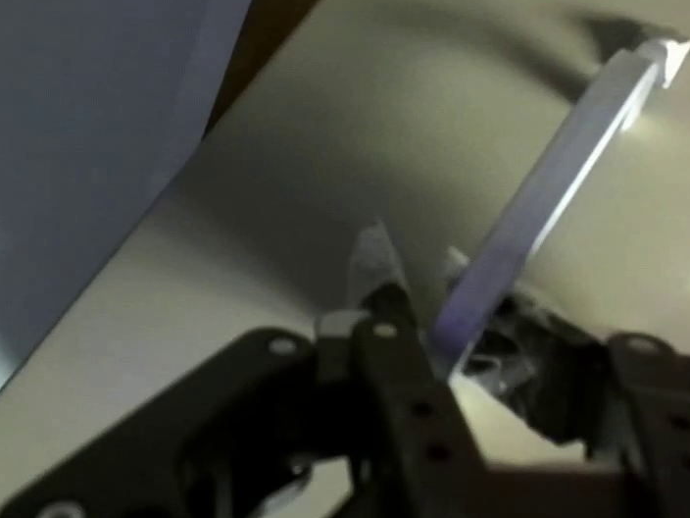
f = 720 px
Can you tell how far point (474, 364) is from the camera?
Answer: About 16.2 cm from the camera.
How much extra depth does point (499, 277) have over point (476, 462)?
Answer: Looks like 5.7 cm.
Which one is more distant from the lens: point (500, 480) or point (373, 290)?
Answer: Point (373, 290), I'd say.
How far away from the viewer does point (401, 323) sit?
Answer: 13.4 cm, roughly.
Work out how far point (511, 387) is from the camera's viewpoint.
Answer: Close to 14.4 cm.
